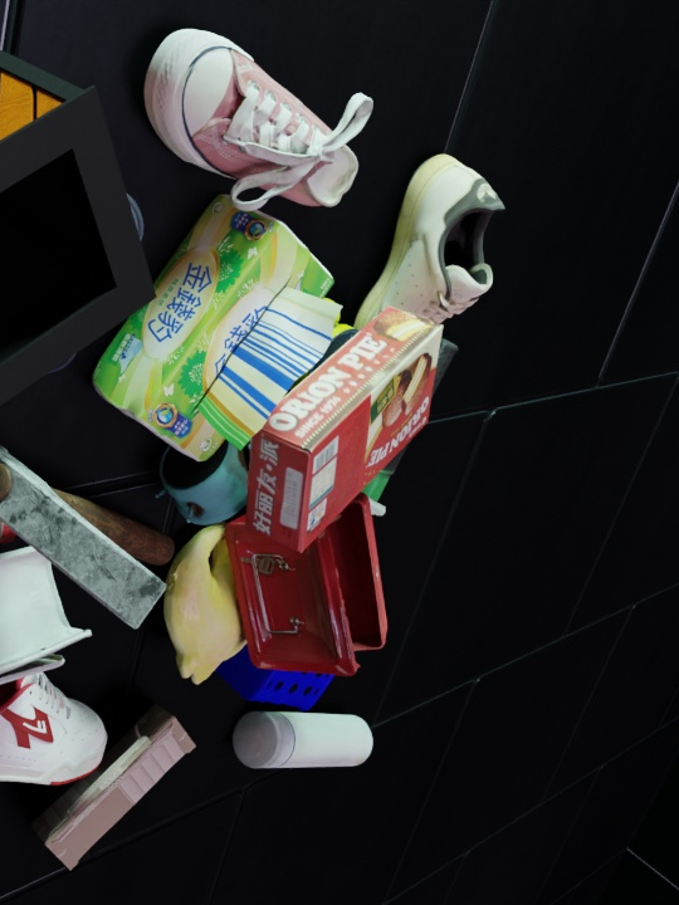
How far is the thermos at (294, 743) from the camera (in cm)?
142.1
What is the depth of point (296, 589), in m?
1.067
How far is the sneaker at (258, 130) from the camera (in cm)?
87.3
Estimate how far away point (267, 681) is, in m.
1.214
